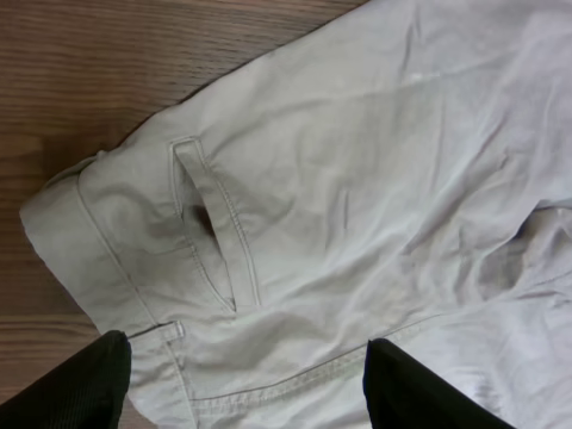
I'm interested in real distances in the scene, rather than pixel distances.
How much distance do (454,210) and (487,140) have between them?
0.06 m

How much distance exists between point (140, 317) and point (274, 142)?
15.6 cm

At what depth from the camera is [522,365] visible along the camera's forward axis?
37.5cm

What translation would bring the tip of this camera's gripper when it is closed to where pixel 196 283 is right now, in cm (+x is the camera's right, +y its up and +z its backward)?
(-5.4, -1.4, -17.3)

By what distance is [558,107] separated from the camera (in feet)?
1.11

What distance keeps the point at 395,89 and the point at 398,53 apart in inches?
1.03

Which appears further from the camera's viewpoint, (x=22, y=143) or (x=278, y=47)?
(x=278, y=47)

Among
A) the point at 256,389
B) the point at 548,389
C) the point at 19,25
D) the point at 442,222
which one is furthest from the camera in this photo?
the point at 548,389

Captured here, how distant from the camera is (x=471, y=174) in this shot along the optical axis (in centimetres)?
32.6

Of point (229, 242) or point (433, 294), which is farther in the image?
point (433, 294)

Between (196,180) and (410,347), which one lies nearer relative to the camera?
(196,180)

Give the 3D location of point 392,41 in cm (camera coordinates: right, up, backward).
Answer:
(7.7, 12.6, -28.8)

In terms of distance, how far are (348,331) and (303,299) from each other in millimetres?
49

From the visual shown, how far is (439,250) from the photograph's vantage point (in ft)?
1.07

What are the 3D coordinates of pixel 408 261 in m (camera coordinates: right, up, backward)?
(0.097, -0.038, -0.321)

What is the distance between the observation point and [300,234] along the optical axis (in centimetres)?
28.3

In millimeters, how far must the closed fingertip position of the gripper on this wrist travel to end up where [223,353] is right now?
212

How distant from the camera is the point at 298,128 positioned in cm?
27.8

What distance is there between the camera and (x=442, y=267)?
1.074 ft

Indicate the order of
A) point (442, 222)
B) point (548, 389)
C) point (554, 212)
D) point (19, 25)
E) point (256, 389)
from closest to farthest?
point (19, 25), point (256, 389), point (442, 222), point (554, 212), point (548, 389)

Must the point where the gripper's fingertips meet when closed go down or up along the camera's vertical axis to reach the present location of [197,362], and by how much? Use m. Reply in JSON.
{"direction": "down", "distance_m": 0.077}

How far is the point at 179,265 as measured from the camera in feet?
0.86

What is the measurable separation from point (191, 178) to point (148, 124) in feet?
0.15

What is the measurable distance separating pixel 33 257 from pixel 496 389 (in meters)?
0.41

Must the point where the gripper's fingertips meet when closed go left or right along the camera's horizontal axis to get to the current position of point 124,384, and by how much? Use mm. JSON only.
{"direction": "left", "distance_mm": 29}

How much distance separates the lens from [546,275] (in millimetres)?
354

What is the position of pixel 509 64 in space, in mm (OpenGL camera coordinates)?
(174, 117, -318)
